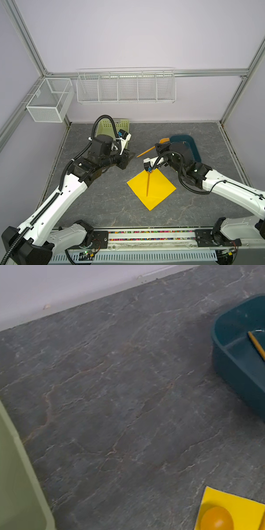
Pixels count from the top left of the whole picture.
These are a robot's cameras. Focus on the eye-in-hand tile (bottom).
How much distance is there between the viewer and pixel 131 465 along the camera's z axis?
0.418m

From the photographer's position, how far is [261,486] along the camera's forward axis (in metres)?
0.385

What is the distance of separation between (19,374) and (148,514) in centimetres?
26.4

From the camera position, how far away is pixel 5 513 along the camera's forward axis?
392 mm

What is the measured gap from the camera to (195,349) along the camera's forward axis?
0.526 metres

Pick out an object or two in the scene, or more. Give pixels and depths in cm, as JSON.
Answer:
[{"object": "orange spoon", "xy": [217, 526], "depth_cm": 34.4}]

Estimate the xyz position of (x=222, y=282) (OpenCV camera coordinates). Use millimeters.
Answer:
(178, -207, 623)

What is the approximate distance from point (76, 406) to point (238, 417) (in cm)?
22.6

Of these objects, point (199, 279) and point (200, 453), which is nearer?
point (200, 453)

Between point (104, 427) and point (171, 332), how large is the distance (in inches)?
7.78

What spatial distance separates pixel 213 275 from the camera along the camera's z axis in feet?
2.086

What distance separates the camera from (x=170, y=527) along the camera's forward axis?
0.367 m

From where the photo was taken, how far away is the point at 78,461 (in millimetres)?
427

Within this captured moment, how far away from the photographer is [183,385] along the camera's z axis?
1.592 ft

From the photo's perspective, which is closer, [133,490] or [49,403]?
[133,490]

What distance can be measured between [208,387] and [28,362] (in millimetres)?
259

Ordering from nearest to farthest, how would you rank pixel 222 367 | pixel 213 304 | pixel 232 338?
pixel 222 367
pixel 232 338
pixel 213 304

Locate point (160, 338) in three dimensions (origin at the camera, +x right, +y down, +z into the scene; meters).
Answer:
(0.051, -0.089, 0.543)
